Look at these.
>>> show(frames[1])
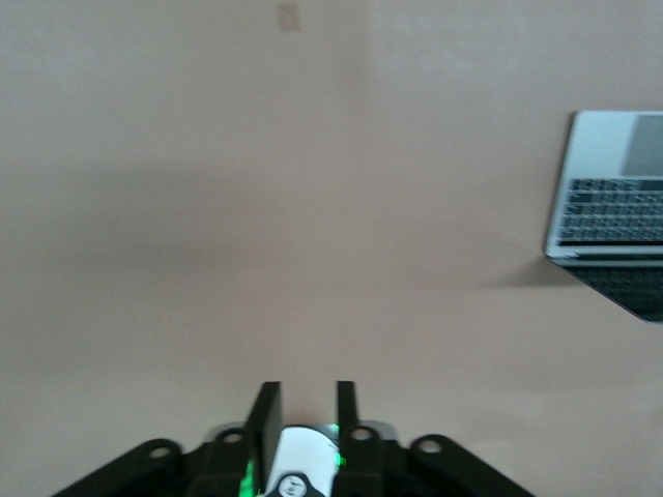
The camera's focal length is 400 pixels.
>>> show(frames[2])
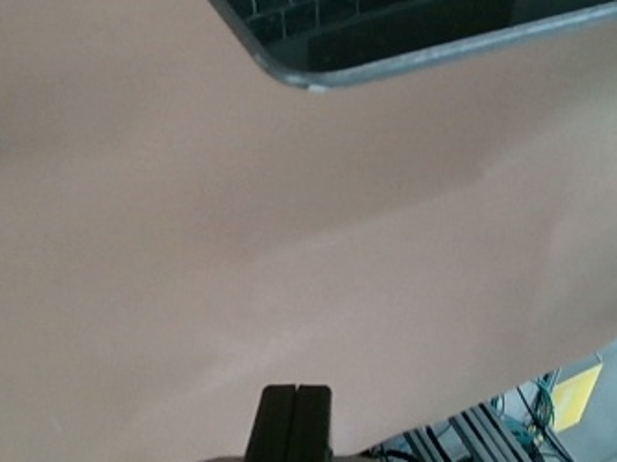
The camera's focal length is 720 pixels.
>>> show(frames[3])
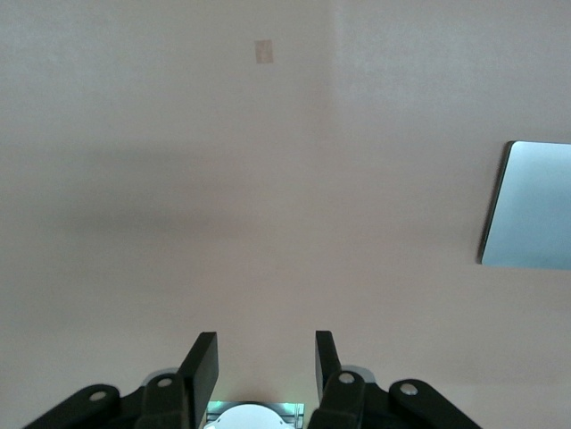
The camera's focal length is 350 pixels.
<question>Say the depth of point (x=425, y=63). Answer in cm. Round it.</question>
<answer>49 centimeters.</answer>
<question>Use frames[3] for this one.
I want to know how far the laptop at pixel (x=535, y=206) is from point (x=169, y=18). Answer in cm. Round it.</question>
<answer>62 centimeters.</answer>
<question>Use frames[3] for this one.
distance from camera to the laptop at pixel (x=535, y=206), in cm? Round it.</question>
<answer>56 centimeters.</answer>
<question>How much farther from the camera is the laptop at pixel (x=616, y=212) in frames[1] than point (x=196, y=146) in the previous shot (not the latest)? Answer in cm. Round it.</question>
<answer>21 centimeters.</answer>
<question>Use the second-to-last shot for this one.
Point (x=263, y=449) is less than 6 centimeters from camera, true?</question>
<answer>No.</answer>
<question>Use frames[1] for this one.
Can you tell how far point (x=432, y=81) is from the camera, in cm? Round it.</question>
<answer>51 centimeters.</answer>
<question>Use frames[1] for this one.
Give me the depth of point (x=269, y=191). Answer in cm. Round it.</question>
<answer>55 centimeters.</answer>
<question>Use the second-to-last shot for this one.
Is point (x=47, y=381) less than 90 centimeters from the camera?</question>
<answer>Yes.</answer>
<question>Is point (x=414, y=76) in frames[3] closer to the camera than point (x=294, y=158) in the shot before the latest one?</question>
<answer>No.</answer>
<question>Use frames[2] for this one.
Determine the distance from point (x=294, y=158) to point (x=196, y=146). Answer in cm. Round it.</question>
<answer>6 centimeters.</answer>
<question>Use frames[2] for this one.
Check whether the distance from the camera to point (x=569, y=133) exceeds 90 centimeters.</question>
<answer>No.</answer>
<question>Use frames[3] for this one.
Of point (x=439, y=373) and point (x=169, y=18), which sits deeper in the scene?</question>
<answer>Point (x=439, y=373).</answer>
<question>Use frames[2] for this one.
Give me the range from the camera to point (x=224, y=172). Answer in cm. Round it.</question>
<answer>40 centimeters.</answer>
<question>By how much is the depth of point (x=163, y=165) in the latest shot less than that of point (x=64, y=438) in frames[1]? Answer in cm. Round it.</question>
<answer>17 centimeters.</answer>
